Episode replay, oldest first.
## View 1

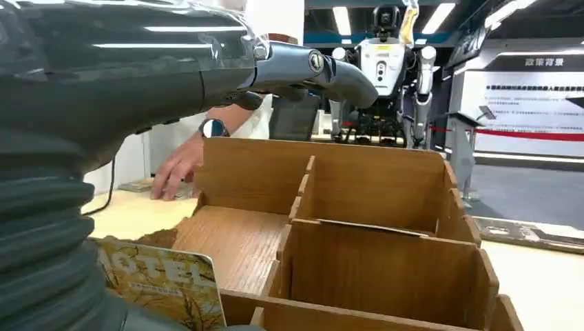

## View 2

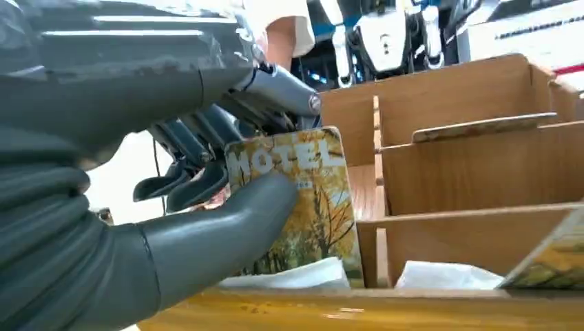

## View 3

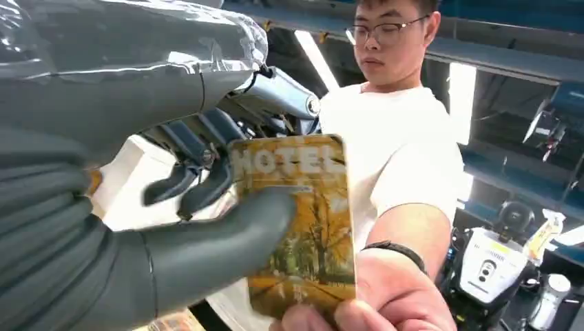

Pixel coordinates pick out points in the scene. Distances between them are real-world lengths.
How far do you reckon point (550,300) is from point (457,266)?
~43.3 cm

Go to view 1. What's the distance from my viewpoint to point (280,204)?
~25.3 cm

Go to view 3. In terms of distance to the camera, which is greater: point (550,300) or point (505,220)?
point (505,220)

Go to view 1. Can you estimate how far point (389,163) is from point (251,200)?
~11.7 cm

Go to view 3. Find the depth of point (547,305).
~151.7 cm

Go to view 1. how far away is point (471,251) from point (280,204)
~14.1 cm

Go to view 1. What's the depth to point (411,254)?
~16.9 cm

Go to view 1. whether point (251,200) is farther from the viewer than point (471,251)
yes

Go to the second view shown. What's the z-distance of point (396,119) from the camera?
~23.3 cm

